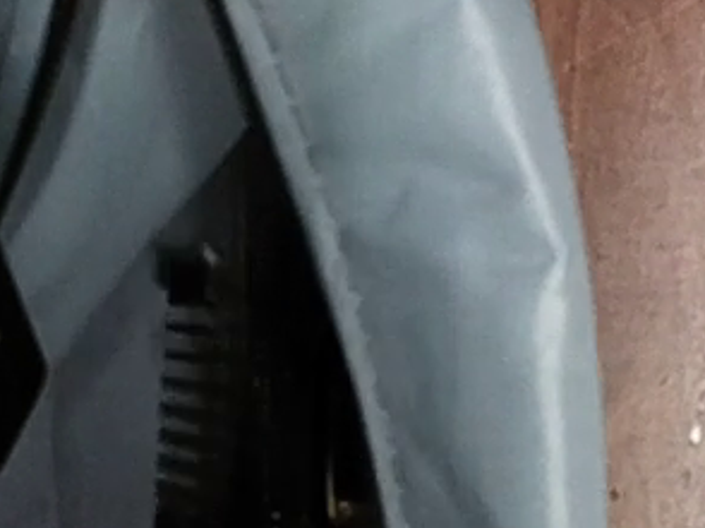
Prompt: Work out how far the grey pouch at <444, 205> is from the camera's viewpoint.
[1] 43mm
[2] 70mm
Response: [2]

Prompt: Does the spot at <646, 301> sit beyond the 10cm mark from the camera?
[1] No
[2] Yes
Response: [2]

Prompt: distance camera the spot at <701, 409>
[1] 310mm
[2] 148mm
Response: [2]

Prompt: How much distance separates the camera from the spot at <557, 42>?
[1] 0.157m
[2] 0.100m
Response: [1]

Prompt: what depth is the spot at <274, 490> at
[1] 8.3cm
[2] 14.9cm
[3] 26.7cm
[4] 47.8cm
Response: [1]

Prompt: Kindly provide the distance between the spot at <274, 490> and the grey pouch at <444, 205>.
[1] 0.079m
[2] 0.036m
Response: [2]

